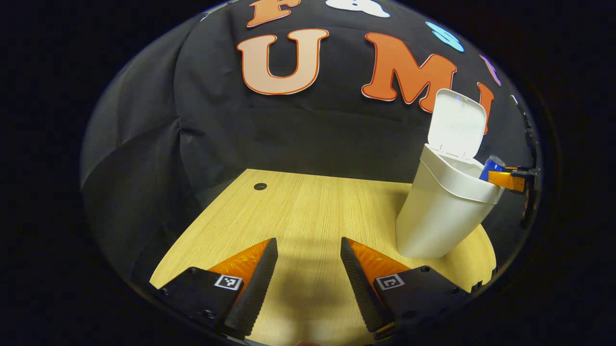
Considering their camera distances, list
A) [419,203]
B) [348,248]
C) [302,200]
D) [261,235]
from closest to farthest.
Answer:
[348,248], [419,203], [261,235], [302,200]

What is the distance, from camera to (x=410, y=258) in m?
0.31

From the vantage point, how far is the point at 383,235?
401 mm

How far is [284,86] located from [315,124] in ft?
0.61

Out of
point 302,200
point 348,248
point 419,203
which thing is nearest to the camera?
point 348,248

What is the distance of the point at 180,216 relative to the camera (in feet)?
1.51

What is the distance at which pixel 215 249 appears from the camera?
0.33 metres

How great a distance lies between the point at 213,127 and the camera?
0.49 metres

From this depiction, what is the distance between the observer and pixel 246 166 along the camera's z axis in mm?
679

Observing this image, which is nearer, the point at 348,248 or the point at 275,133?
the point at 348,248

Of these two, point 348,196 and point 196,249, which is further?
point 348,196

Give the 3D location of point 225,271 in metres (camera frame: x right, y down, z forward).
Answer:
(-0.059, 0.078, 0.079)

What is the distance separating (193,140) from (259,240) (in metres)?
0.49

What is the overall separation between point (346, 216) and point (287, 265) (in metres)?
0.26

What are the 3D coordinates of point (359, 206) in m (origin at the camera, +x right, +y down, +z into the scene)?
(0.185, 0.127, 0.523)

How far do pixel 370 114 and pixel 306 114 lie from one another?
0.21 m

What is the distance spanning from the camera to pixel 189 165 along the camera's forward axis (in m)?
0.49

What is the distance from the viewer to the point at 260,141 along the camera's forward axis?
57.5cm

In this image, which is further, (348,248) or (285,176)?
(285,176)

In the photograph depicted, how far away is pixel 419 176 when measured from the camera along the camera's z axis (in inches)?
12.12

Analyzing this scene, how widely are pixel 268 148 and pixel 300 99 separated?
0.841 feet

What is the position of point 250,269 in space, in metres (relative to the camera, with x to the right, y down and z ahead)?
(-0.042, 0.078, 0.088)

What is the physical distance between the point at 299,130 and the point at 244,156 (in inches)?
11.18
